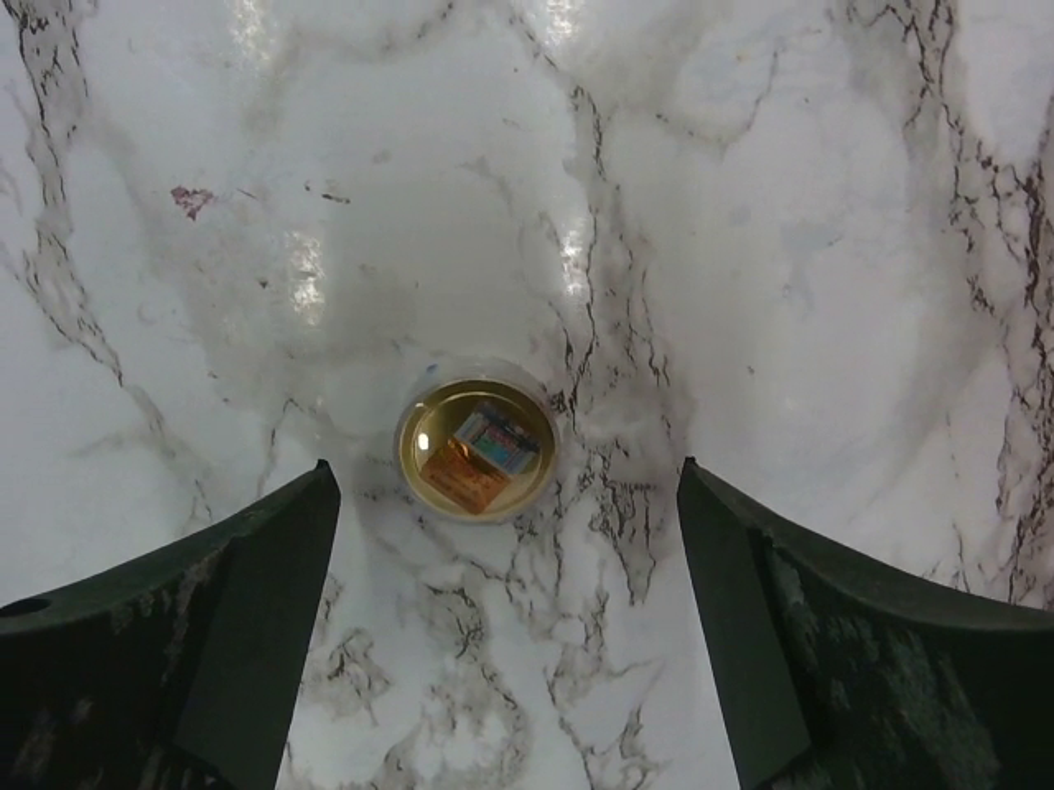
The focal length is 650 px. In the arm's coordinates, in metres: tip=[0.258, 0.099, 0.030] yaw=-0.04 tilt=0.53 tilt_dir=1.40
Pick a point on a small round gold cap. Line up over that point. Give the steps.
Small round gold cap: at (476, 451)
Spot straight below the gripper: (504, 475)
Offset right in the image ≈ -0.006 m
Offset up in the image ≈ 0.007 m
Image right, in the arm's axes = (cos(yaw), sin(yaw)) = (cos(-0.04), sin(-0.04)) = (0.999, -0.040)
Image up, in the arm's axes = (-sin(yaw), cos(yaw)) = (0.040, 0.999)
Move = offset right * image right + offset up * image up = -0.006 * (0.999, -0.040) + 0.007 * (0.040, 0.999) = (-0.006, 0.007) m
New position = tip + move = (0.258, 0.099) + (-0.006, 0.007) = (0.252, 0.106) m
Distance to move = sqrt((-0.006)^2 + 0.007^2) = 0.009 m
Lined up already (within 0.02 m)? 0.009 < 0.02, so yes
